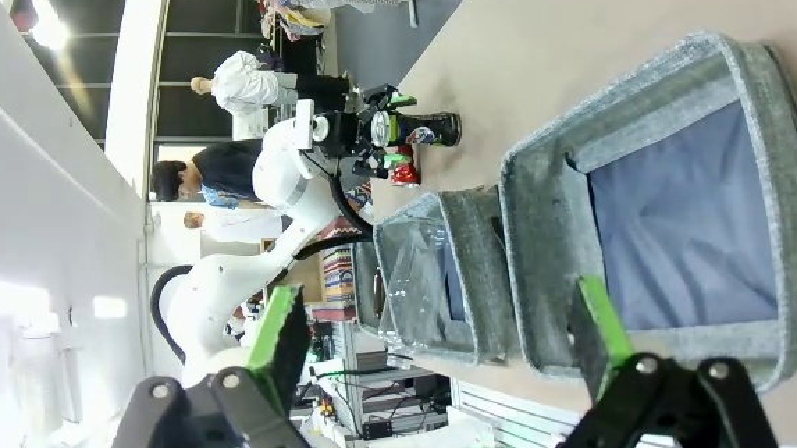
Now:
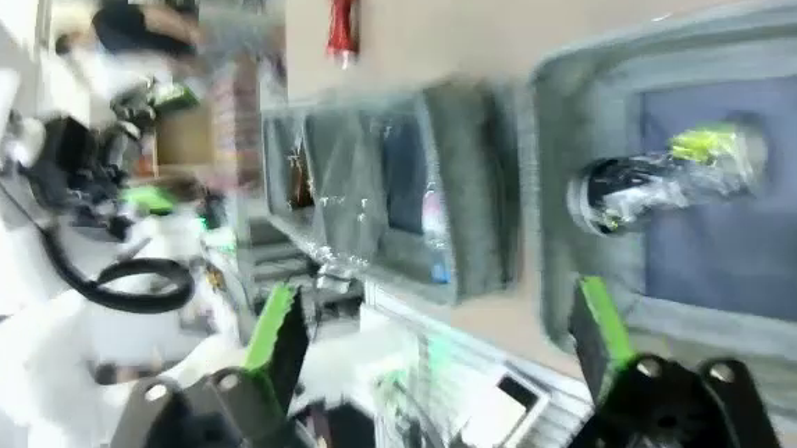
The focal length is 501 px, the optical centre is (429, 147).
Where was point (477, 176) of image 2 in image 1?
[490, 255]
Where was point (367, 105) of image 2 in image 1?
[415, 215]
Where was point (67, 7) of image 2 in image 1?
[175, 147]
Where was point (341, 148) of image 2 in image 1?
[403, 254]
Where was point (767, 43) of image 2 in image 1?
[663, 111]
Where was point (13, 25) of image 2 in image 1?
[122, 162]
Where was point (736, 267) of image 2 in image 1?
[675, 297]
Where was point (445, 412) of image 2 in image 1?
out of view
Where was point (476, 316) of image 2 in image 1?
[514, 380]
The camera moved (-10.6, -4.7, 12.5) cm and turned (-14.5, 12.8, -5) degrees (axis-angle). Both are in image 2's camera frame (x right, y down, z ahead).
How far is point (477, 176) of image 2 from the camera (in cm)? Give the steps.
In image 1: (490, 255)
Lens distortion: small
Without the rotation = (490, 255) rotated by (14.5, -12.8, 5) degrees = (373, 126)
Shift in x = 373 - 477 = -104 px
Pixels from centre = 373 - 429 = -56 px
Depth = (focal length * move right - pixels from centre * move ahead) / shift = (501 * (-10.6) - (-56) * 12.5) / (-104) = (-5310.6 - (-700)) / (-104) = -4610.6 / (-104) = 44.3 cm
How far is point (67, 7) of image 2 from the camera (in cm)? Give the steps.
In image 1: (175, 147)
Lens distortion: too large to triangulate
Estimated depth: about 465.3 cm
